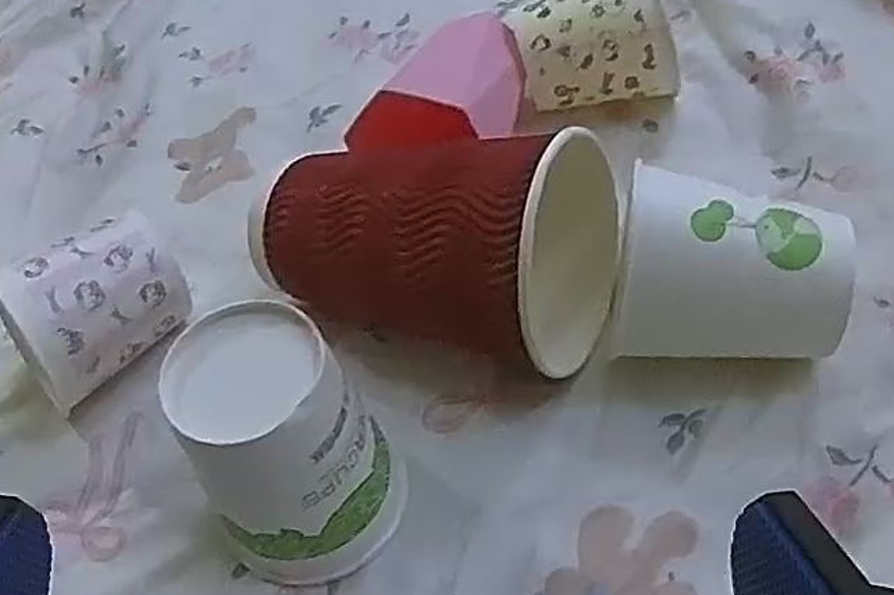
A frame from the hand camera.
If the left and right halves of the photo were swapped, would the green-printed cup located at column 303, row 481 end up in the right half?
a: yes
b: no
a
Would the green-printed cup mostly fit inside a crop of the image's left half?
a: yes
b: no
a
